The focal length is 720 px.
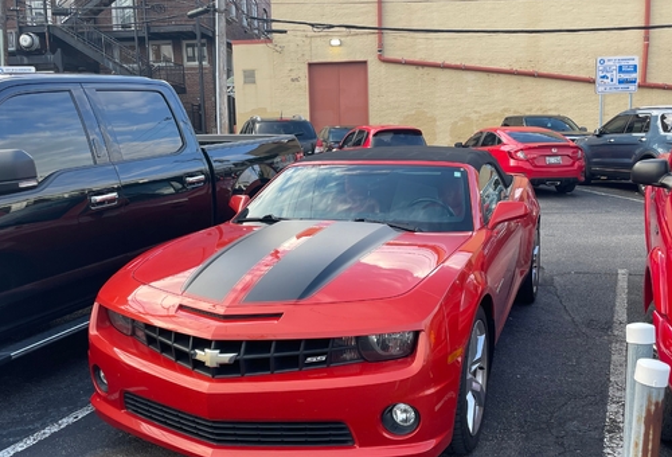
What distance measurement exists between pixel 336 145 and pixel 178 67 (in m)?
16.5

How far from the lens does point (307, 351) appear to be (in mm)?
3032

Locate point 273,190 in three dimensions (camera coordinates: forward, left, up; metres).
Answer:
(5.01, 0.43, 0.26)

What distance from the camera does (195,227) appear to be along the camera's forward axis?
228 inches

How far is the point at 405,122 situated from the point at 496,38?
14.7 feet

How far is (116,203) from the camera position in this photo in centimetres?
491

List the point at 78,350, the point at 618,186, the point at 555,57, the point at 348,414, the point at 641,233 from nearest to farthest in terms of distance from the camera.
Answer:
1. the point at 348,414
2. the point at 78,350
3. the point at 641,233
4. the point at 618,186
5. the point at 555,57

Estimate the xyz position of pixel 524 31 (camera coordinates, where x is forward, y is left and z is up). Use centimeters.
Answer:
(2597, -677, 706)

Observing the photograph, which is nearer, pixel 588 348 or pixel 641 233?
pixel 588 348

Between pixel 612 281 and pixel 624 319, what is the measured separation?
1309 millimetres

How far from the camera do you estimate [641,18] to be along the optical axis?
82.9 feet

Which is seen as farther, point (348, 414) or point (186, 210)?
point (186, 210)

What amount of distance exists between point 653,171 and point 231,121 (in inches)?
1156

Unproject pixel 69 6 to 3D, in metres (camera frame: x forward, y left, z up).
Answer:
(31.85, 11.69, 9.75)

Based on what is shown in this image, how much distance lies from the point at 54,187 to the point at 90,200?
0.27 meters

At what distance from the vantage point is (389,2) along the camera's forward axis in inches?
1057

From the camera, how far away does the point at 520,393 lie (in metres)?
4.31

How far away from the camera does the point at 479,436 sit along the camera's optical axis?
3.64 meters

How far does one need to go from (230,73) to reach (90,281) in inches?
1169

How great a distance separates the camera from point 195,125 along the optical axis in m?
32.1

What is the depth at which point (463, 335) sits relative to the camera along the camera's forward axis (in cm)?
326

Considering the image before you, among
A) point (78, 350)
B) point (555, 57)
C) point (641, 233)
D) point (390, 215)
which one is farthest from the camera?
point (555, 57)

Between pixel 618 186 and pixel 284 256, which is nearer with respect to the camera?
pixel 284 256
